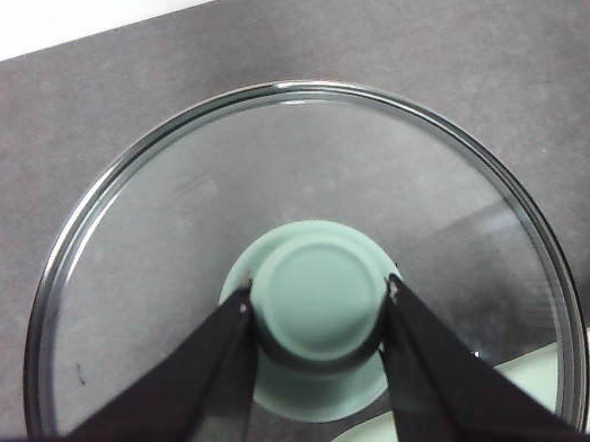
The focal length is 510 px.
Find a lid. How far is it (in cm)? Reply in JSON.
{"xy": [505, 307], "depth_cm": 35.4}
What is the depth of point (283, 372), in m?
0.110
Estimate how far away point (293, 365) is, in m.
0.103
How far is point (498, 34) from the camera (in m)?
0.463
